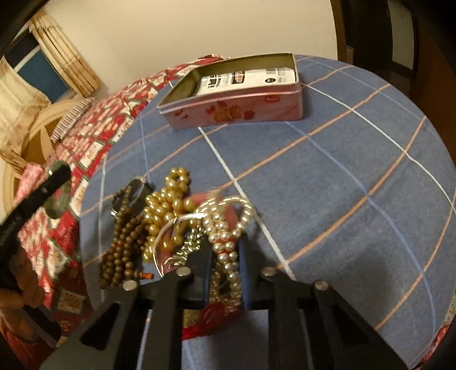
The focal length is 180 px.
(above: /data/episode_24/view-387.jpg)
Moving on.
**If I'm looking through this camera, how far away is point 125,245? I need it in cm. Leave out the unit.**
14.2

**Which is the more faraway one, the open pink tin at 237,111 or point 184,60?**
point 184,60

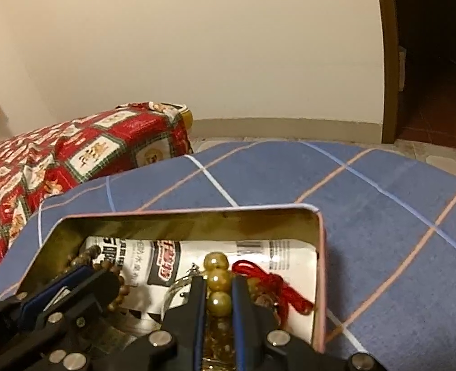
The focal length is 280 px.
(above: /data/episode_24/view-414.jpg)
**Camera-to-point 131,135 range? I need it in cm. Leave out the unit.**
42.2

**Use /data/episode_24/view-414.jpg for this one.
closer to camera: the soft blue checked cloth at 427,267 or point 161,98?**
soft blue checked cloth at 427,267

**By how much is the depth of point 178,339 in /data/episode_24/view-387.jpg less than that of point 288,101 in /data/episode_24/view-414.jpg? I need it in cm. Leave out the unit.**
122.5

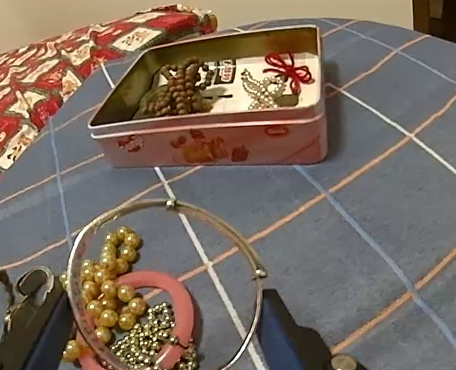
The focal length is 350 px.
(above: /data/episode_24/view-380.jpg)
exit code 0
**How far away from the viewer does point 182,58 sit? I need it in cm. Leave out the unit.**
38.0

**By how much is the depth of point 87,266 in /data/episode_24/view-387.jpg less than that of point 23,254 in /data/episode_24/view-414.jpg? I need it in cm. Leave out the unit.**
6.7

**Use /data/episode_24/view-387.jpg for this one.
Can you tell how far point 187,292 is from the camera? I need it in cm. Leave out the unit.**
6.8

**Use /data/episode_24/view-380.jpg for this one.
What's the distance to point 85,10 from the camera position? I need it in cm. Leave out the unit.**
171.2

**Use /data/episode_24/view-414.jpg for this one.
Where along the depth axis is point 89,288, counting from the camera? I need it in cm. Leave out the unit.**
12.1

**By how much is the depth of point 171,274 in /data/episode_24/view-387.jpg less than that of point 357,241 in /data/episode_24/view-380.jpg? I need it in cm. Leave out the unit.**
12.6

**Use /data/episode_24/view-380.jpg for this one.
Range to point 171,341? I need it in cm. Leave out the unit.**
16.9

